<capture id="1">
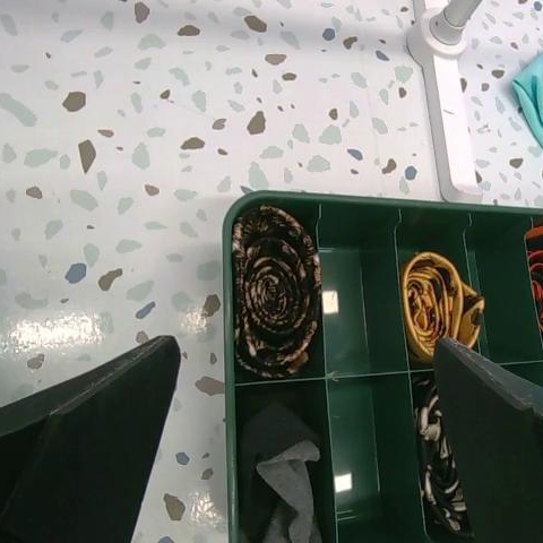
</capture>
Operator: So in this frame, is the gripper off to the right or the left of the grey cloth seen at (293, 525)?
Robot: Right
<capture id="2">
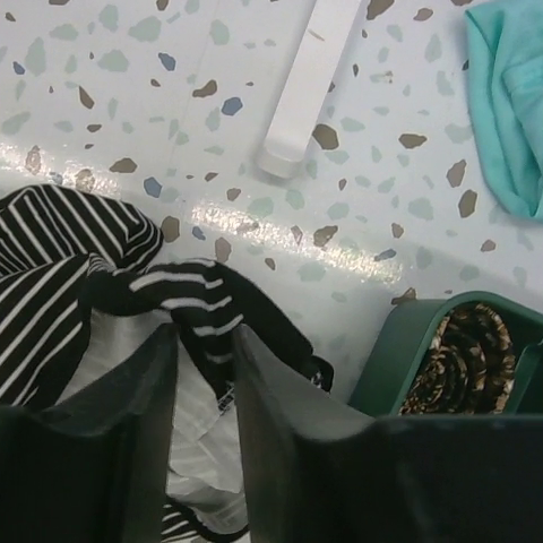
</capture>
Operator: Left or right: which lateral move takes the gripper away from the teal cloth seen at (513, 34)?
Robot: Left
